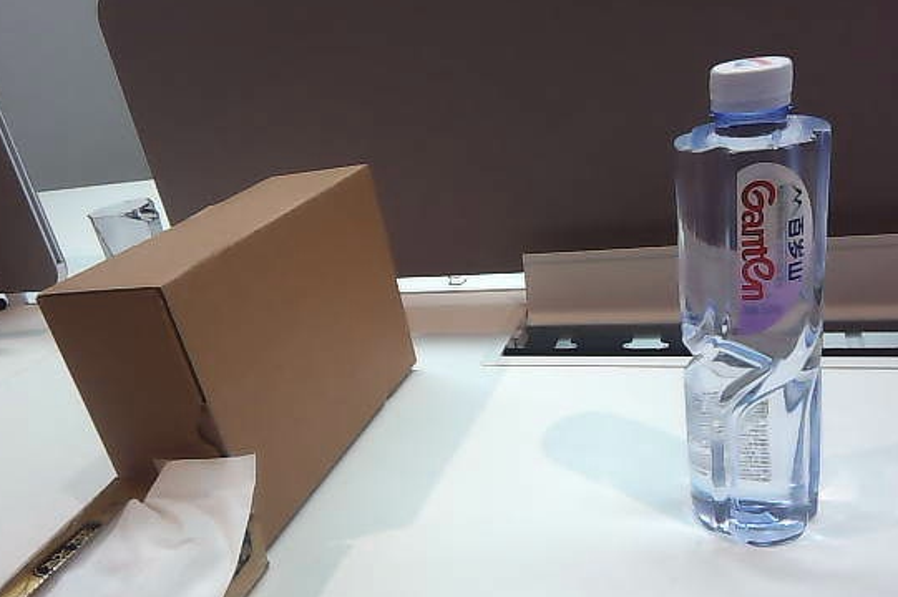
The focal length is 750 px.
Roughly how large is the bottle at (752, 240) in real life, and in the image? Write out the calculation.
Actual span ≈ 23.4 cm
Opposite edges: (752, 58), (752, 544)
Apparent span = 544 - 58 = 486 px
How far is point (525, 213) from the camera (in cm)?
69.4
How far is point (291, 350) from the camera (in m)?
0.469
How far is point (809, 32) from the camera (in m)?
0.557
